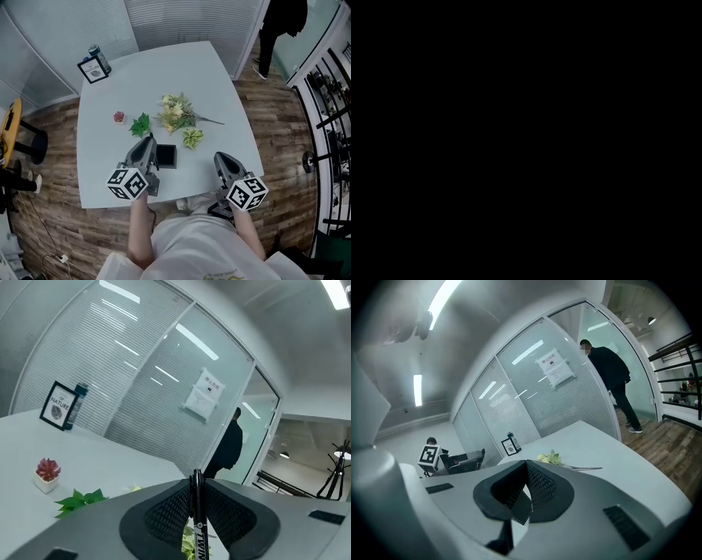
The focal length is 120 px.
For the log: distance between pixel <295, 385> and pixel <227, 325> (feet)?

5.8

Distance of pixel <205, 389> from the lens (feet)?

4.0

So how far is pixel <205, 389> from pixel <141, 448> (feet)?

2.9

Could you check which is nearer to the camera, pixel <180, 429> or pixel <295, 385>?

pixel <180, 429>

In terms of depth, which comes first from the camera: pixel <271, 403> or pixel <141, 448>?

pixel <141, 448>

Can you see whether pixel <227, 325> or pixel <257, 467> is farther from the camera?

pixel <257, 467>

